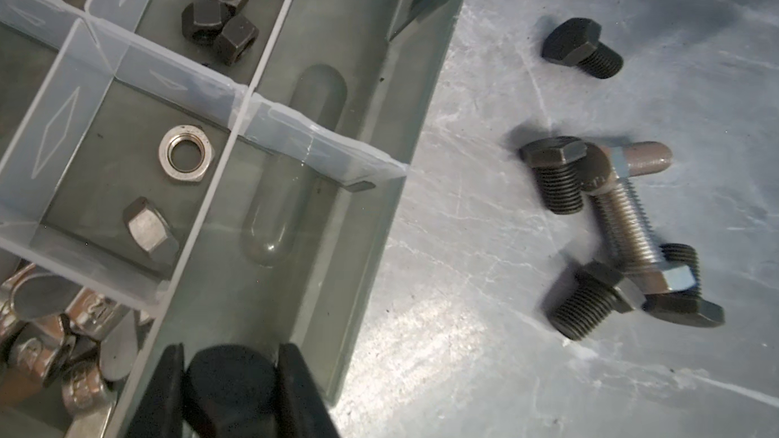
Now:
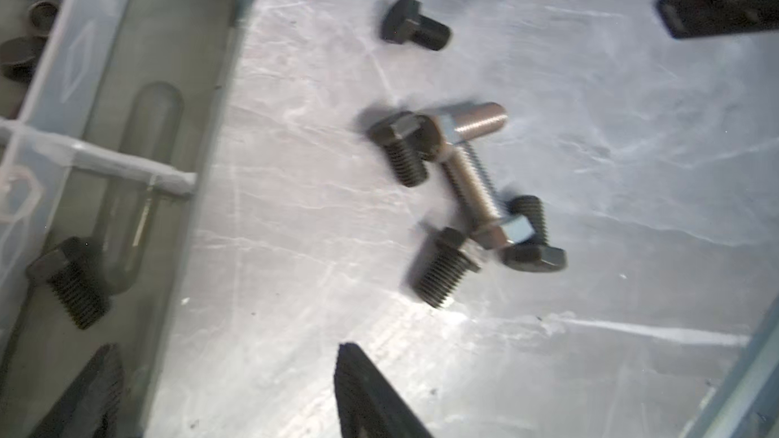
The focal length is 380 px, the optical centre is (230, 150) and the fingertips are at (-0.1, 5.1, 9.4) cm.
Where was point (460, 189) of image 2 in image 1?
[609, 226]
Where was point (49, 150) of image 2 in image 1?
[272, 121]
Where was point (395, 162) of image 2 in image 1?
[548, 186]
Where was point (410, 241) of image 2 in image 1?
[548, 268]
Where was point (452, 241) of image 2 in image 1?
[604, 276]
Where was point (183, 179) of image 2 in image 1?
[396, 169]
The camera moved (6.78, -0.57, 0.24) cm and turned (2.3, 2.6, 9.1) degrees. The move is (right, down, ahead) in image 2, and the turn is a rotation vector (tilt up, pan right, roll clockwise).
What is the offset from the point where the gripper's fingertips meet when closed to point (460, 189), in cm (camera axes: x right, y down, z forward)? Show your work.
Same point in image 1: (609, 226)
Lens distortion: small
With the camera's turn undone = (609, 226) rotated by (-2.3, -2.6, -9.1) degrees = (586, 181)
Shift in x = 586 - 460 = 126 px
Pixels from centre = 586 - 230 = 356 px
Depth = (focal length × move right - pixels from centre × move ahead) / shift = (380 × 6.78 - 356 × 0.24) / 126 = (2576.4 - 85.44) / 126 = 2490.96 / 126 = 19.8 cm
Right of the camera = (x - centre x) × depth / focal length = (460 - 230) × 19.8 / 380 = 12.0 cm
Down from the camera = (y - centre y) × depth / focal length = (189 - 150) × 19.8 / 380 = 2.0 cm
From the fingertips = (right, down, depth) - fingertips = (12.0, 2.0, 19.8) - (-0.1, 5.1, 9.4) = (12.1, -3.1, 10.4) cm
Between the fingers? no
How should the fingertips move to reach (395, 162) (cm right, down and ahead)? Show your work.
Same point in image 1: (548, 186)
Lens distortion: small
With the camera's turn undone = (548, 186) rotated by (-2.3, -2.6, -9.1) degrees = (523, 152)
Shift in x = 523 - 395 = 128 px
Pixels from centre = 523 - 230 = 293 px
Depth = (focal length × move right - pixels from centre × move ahead) / shift = (380 × 6.78 - 293 × 0.24) / 128 = (2576.4 - 70.32) / 128 = 2506.08 / 128 = 19.6 cm
Right of the camera = (x - centre x) × depth / focal length = (395 - 230) × 19.6 / 380 = 8.5 cm
Down from the camera = (y - centre y) × depth / focal length = (162 - 150) × 19.6 / 380 = 0.6 cm
From the fingertips = (right, down, depth) - fingertips = (8.5, 0.6, 19.6) - (-0.1, 5.1, 9.4) = (8.6, -4.5, 10.2) cm
Between the fingers? no
